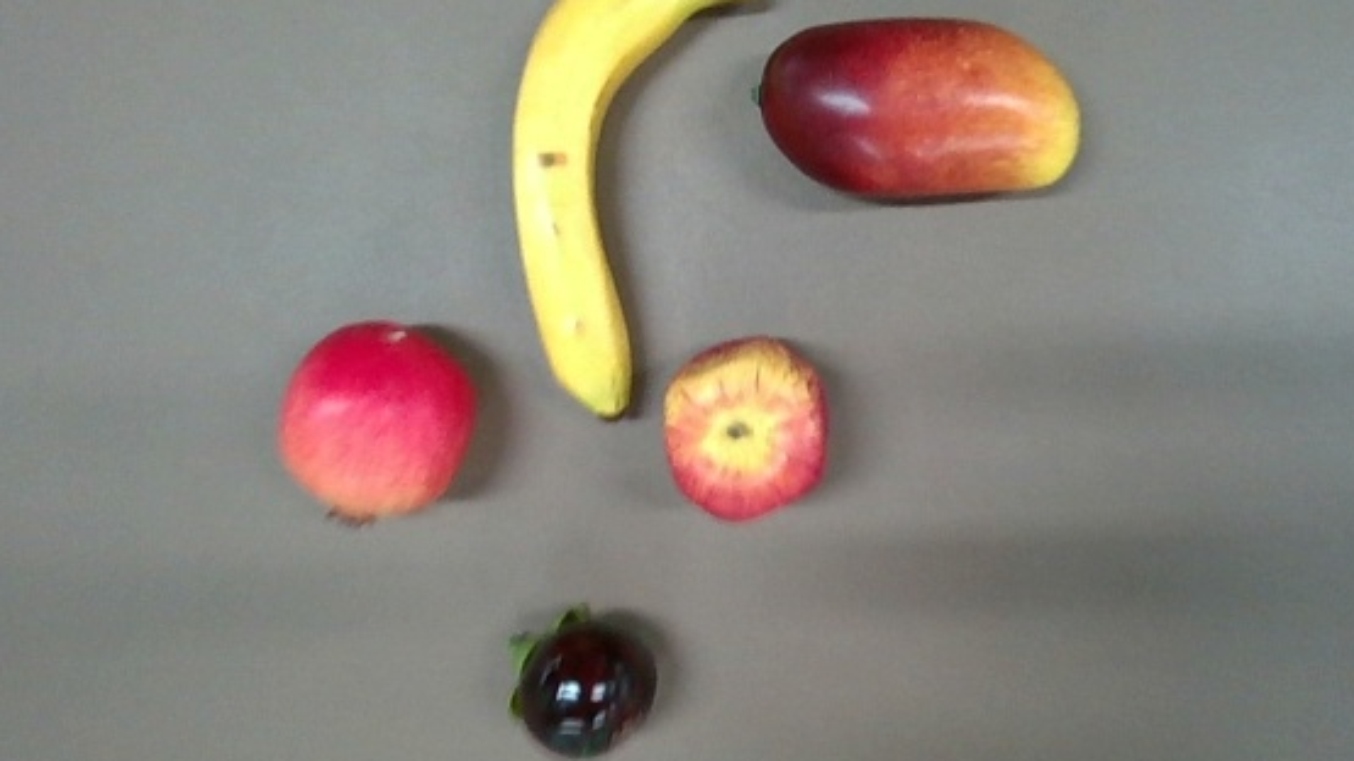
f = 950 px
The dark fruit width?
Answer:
0.058 m
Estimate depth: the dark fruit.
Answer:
0.400 m
